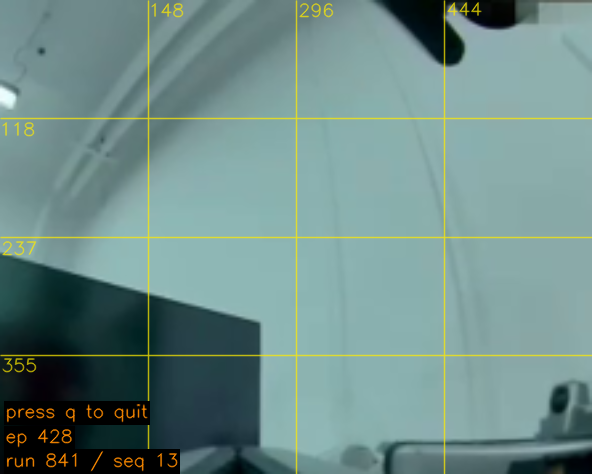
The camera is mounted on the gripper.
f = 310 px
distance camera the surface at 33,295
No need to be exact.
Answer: 13 inches
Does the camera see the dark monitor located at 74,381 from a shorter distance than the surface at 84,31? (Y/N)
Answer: Y
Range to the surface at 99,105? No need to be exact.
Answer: 94 inches
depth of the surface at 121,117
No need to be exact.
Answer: 79 inches
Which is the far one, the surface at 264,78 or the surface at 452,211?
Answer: the surface at 264,78
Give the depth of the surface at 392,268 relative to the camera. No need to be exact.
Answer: 31 inches
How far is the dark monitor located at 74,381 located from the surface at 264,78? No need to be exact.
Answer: 64 inches
